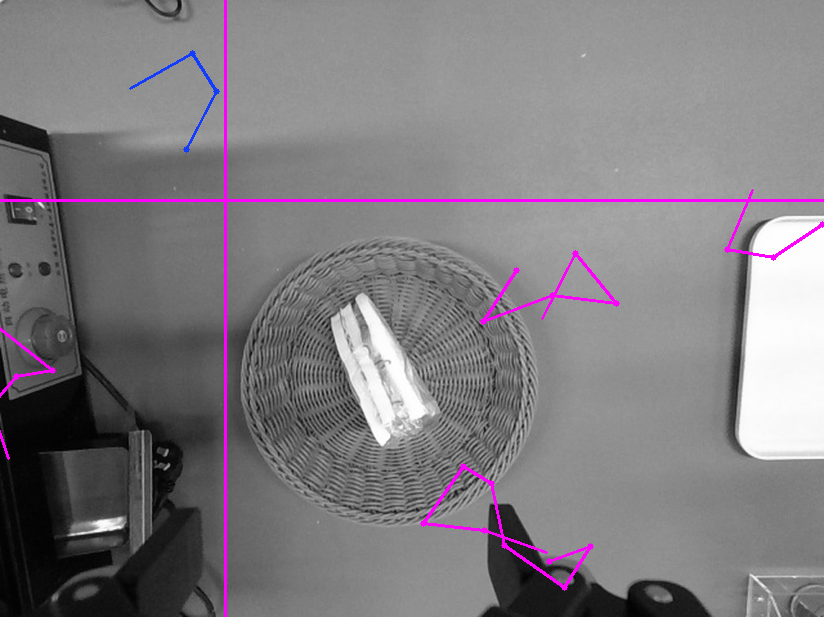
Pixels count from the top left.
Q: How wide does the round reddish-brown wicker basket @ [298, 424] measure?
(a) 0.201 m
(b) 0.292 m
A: b
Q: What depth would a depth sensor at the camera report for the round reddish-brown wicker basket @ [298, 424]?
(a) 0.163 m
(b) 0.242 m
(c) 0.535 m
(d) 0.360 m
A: c
